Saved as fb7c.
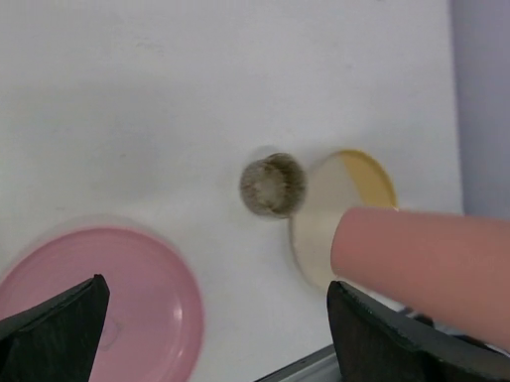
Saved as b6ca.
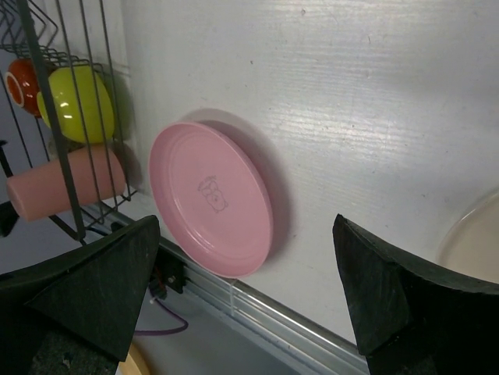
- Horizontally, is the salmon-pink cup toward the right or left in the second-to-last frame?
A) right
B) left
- A
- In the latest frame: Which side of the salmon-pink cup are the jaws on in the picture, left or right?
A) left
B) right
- B
